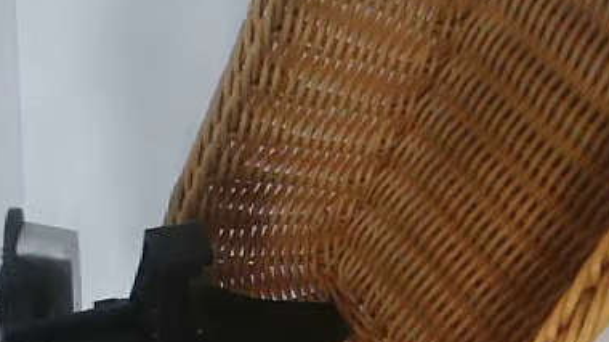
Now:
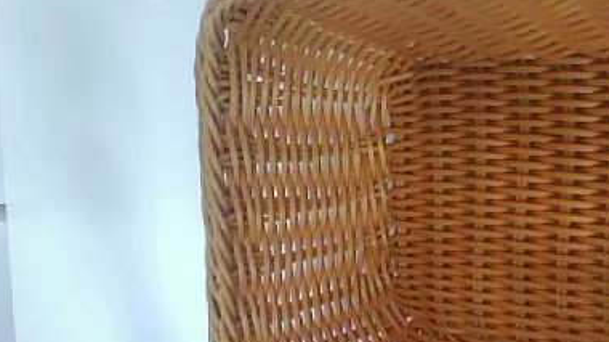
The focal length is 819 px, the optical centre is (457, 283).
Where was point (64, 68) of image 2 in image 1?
[83, 143]
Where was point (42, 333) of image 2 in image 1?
out of view
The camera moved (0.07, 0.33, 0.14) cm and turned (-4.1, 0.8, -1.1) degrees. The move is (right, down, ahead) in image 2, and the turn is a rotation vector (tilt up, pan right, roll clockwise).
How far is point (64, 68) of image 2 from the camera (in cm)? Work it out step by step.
Match in image 1: (83, 143)
Lens distortion: small
Without the rotation = (83, 143) rotated by (4.1, -0.8, 1.1) degrees = (67, 73)
Parallax in y = 73 - 68 = 5 px, too small to triangulate
Estimated depth ≈ 55.8 cm
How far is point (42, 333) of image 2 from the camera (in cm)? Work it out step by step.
Match in image 1: out of view, so can't triangulate
Estimated depth ≈ 62.2 cm
